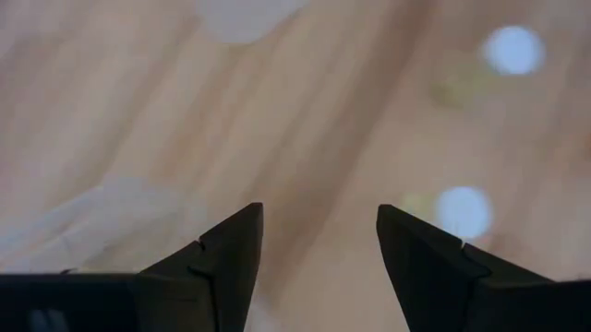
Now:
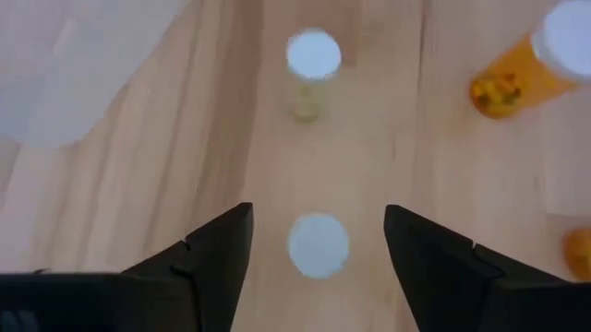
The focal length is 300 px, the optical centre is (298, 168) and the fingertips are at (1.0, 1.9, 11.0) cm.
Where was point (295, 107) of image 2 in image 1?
[447, 89]
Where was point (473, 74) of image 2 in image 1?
out of view
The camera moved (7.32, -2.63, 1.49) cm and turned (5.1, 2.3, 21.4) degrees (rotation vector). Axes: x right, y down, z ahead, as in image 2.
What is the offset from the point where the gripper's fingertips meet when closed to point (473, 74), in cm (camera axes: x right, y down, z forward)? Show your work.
Same point in image 1: out of view, so can't triangulate
Depth by eye ≈ 20.9 cm
Right of the camera ≈ 12.4 cm
Down from the camera ≈ -6.7 cm
Offset = (right, down, depth) - fingertips = (12.4, -6.7, 20.9) - (1.0, 1.9, 11.0) = (11.4, -8.6, 9.9) cm
Between the fingers? no
